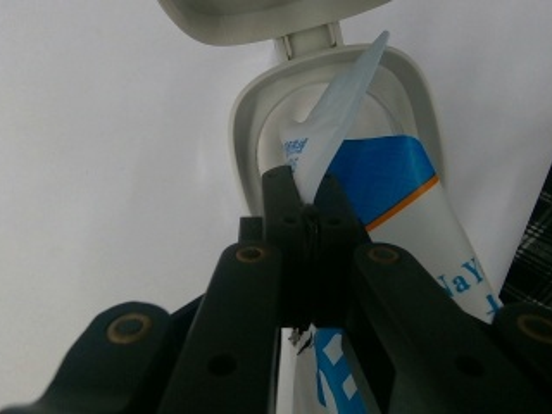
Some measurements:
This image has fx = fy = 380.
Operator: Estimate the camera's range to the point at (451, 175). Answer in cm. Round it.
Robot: 24 cm
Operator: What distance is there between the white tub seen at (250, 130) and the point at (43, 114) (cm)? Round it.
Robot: 17 cm
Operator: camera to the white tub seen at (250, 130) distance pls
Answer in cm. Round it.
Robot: 13 cm
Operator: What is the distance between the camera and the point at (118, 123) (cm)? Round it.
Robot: 23 cm
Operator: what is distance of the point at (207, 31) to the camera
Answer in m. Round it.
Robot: 0.11 m
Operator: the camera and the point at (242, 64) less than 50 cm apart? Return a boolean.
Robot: true
